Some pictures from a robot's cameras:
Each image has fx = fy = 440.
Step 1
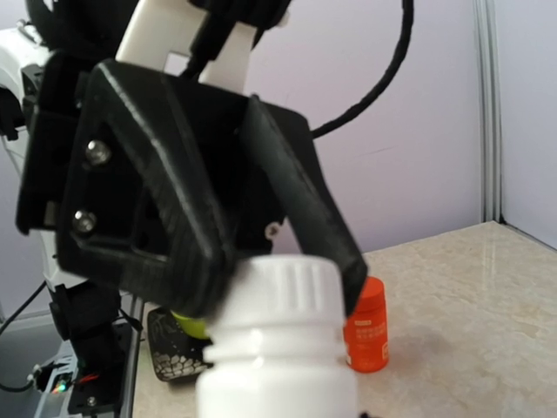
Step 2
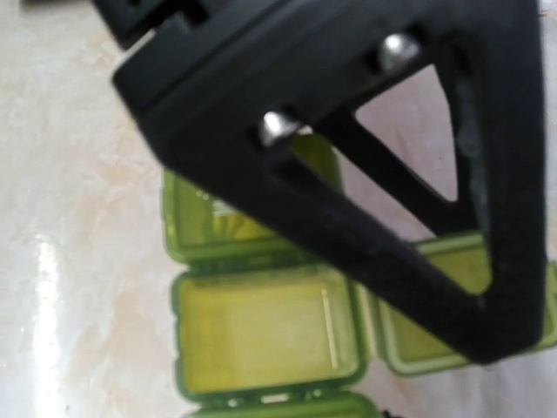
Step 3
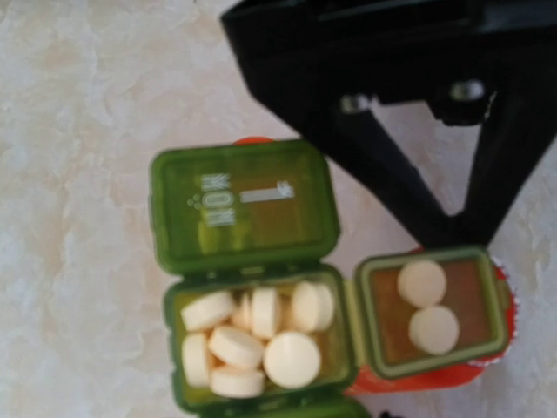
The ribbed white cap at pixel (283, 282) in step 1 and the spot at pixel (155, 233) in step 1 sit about 0.08 m from each other.
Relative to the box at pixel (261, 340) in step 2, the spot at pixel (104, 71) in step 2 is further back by 0.19 m.
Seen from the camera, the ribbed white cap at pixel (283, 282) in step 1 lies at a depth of 0.08 m.
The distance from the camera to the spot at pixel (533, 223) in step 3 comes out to 0.30 m.
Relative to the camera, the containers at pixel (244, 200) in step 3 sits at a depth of 0.10 m.
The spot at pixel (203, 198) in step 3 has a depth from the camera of 0.09 m.
